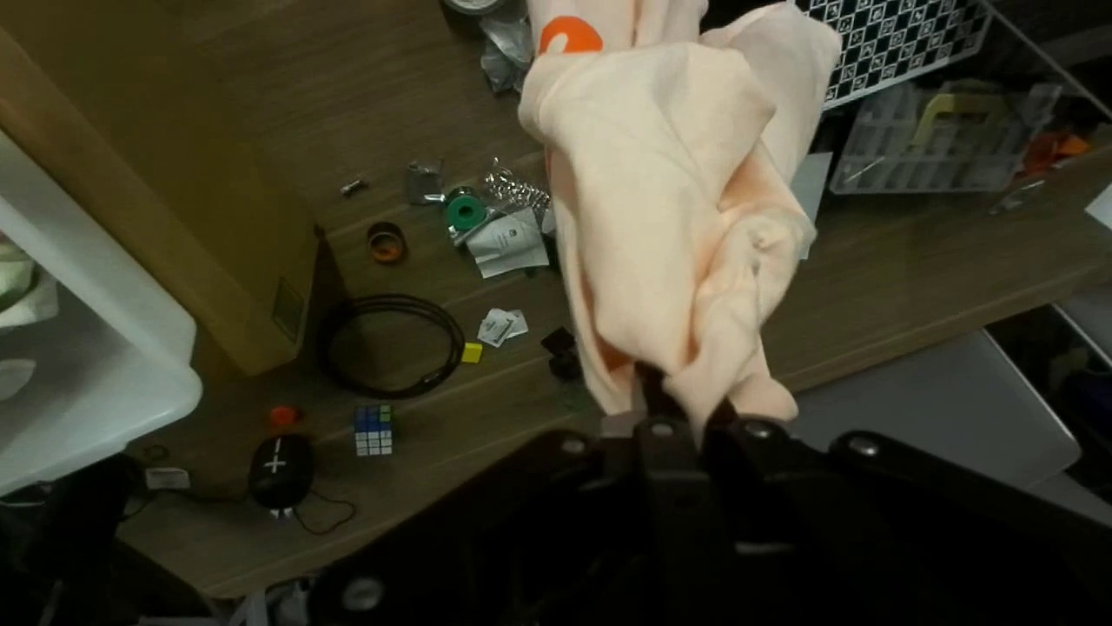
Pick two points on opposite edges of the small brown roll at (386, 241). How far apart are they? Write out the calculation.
True size ≈ 6.3 cm
Edge pixels: (380, 221), (393, 264)
Size in pixels = √((393 − 380)² + (264 − 221)²) = 45 px
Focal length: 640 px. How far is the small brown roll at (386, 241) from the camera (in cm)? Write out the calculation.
Distance from the camera = focal length × true size / size in pixels = 640 × 6.3 / 45 = 89.6 cm
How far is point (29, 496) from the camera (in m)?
1.98
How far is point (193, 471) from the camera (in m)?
1.07
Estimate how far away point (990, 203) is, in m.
1.05
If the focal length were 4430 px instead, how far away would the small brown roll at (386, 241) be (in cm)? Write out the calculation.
Distance from the camera = focal length × true size / size in pixels = 4430 × 6.3 / 45 = 620.2 cm
